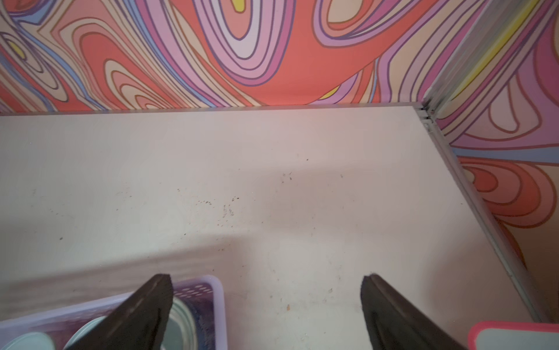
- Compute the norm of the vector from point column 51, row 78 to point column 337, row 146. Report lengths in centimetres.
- Roughly 68.4 centimetres.
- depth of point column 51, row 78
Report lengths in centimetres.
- Depth: 46.6 centimetres.
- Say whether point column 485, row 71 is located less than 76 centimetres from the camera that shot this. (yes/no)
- yes
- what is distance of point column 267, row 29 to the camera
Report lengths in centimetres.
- Depth: 39.0 centimetres.
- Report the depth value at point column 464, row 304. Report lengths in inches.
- It's 10.5 inches away.
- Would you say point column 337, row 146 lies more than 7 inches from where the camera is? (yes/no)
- yes
